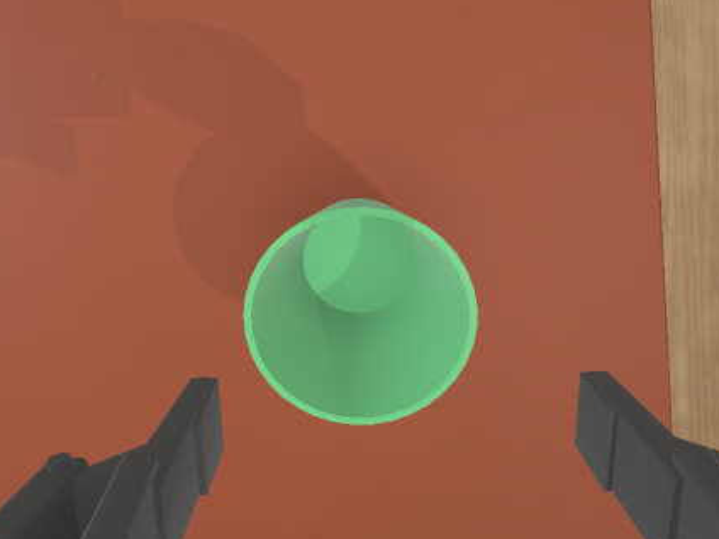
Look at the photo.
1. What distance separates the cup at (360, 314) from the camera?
32.8 centimeters
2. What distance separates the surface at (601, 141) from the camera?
30.7 centimeters
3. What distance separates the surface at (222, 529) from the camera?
37.5 centimeters
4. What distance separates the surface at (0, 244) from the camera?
32.1 centimeters
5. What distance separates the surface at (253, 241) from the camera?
32.1 centimeters
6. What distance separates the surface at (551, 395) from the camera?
34.9 centimeters
